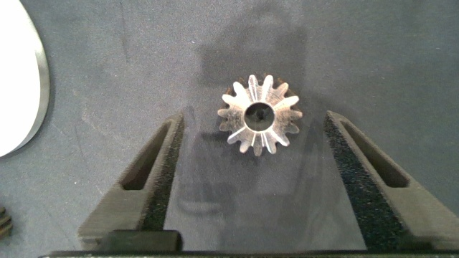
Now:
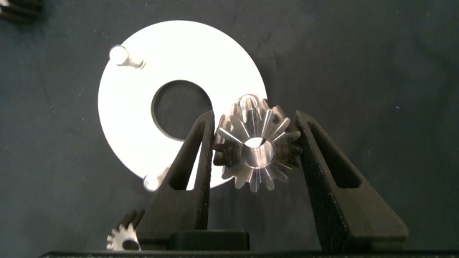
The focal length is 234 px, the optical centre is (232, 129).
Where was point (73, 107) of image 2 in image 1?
out of view
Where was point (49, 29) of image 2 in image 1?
out of view
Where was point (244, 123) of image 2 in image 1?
moved
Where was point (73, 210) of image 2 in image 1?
out of view
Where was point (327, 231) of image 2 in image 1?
on the gripper
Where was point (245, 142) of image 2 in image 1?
moved
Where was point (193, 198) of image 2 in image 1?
on the gripper
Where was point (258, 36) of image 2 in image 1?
out of view
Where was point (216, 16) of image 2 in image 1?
out of view
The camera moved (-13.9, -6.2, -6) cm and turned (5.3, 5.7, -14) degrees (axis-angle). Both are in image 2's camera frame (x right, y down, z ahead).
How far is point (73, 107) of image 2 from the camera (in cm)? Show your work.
Same point in image 1: out of view, so can't triangulate
Depth ~ 19.9 cm
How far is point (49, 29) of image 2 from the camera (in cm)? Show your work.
Same point in image 1: out of view, so can't triangulate
Depth ~ 18.7 cm
